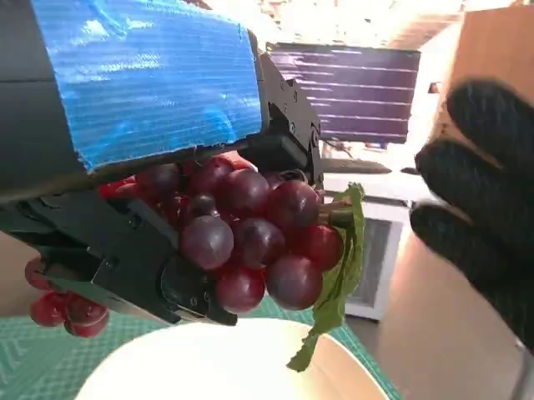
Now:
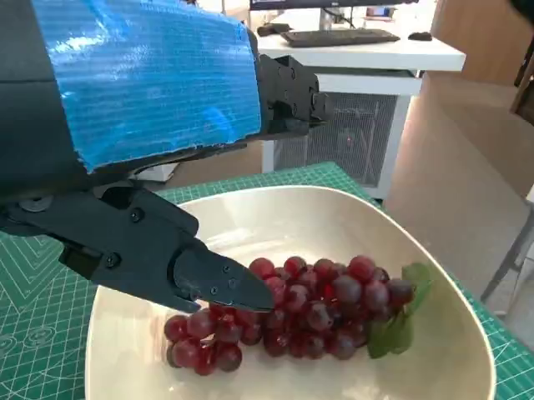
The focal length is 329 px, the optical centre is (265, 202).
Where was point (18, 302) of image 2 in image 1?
out of view
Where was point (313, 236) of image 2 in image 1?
[289, 374]
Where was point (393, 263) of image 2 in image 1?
out of view
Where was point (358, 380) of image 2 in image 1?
out of view
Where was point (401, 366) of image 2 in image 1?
out of view
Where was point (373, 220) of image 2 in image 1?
[346, 365]
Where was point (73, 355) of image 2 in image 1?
out of view
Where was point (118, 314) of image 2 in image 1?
out of view
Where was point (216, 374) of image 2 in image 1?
out of view
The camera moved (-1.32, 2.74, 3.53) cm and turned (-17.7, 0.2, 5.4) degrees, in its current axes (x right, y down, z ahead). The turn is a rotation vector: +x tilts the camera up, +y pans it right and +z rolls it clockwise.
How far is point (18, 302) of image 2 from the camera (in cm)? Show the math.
In image 1: out of view, so can't triangulate
Depth ≈ 27.3 cm
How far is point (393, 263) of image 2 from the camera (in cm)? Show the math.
In image 1: out of view, so can't triangulate
Depth ≈ 26.6 cm
